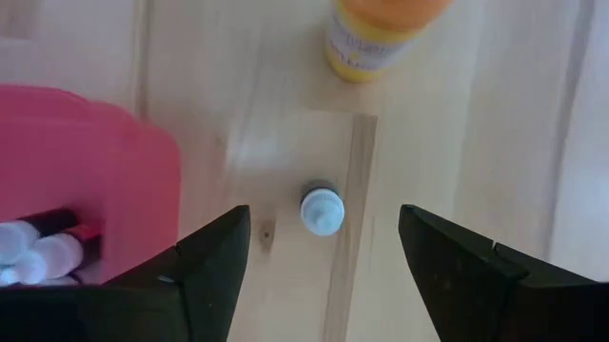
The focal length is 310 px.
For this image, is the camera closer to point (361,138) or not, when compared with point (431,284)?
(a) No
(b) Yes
(a) No

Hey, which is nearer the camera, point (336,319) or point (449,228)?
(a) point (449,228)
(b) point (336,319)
(a) point (449,228)

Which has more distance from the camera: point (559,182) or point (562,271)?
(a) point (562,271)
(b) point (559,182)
(b) point (559,182)

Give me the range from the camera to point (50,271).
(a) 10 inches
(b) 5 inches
(b) 5 inches

